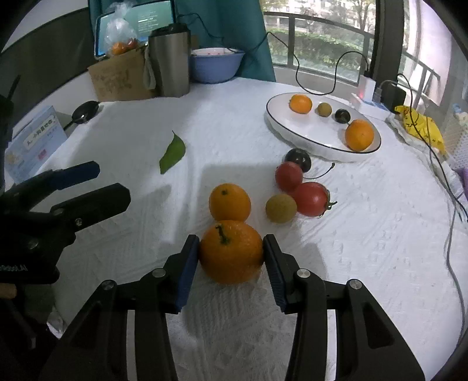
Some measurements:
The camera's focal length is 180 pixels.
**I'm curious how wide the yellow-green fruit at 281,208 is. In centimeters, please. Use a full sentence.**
The span of the yellow-green fruit at 281,208 from edge to edge is 2.5 cm.

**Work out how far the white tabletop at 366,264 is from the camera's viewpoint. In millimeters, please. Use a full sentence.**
The range from the camera to the white tabletop at 366,264 is 112 mm.

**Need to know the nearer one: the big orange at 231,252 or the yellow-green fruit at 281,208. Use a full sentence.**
In the depth comparison of the big orange at 231,252 and the yellow-green fruit at 281,208, the closer one is the big orange.

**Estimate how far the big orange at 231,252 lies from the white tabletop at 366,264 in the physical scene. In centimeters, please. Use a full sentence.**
The Euclidean distance from the white tabletop at 366,264 to the big orange at 231,252 measures 11.8 cm.

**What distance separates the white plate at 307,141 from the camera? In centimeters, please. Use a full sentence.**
From the lens, the white plate at 307,141 is about 17.4 cm away.

